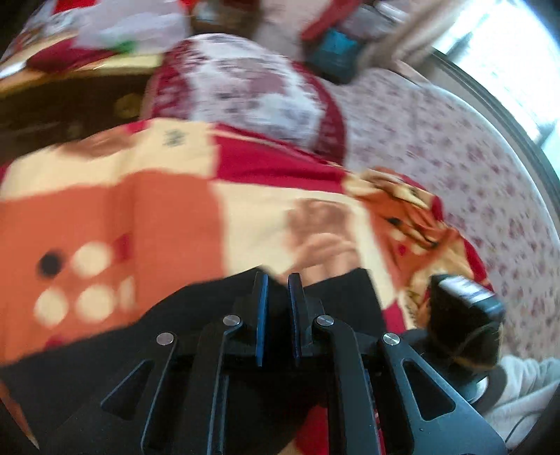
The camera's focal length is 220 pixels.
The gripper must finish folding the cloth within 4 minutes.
Between the floral sheet seen at (438,147) and the spot seen at (333,53), which is at greater depth? -> The spot seen at (333,53) is the farther one.
How much distance separates the camera from point (251,158) (millimetres)? -> About 303 mm from the camera.
For this image, determine the depth of point (315,152). Measure in millimetres. -> Point (315,152) sits about 513 mm away.
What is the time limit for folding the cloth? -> The time limit is 4 minutes.
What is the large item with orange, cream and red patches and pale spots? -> It is a patterned patchwork-style fabric cover.
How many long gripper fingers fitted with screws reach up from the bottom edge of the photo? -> Two
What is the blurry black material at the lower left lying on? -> It is lying on the orange, cream and red patterned fabric.
Measure the straight-line distance from the spot seen at (333,53) to the floral sheet seen at (438,147). Measure in millimetres. -> About 645 mm.
